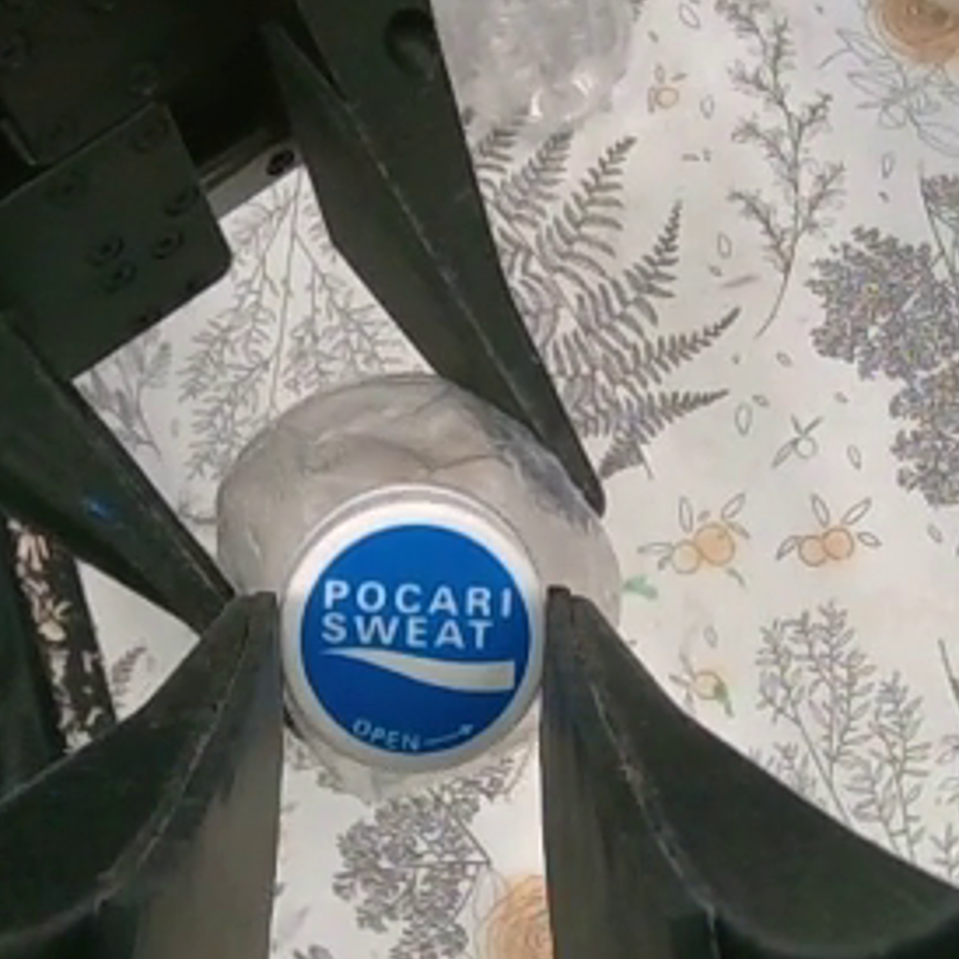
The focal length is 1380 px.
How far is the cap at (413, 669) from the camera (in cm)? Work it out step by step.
Actual span ≈ 3.1 cm
Opposite edges: (413, 488), (413, 771)
Span in the image = 771 − 488 = 283 px
Depth = focal length × actual span ÷ span in the image = 1380 × 3.1 ÷ 283 = 15.1 cm
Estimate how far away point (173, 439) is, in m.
0.465
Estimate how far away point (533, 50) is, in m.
0.439
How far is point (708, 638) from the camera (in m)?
0.415
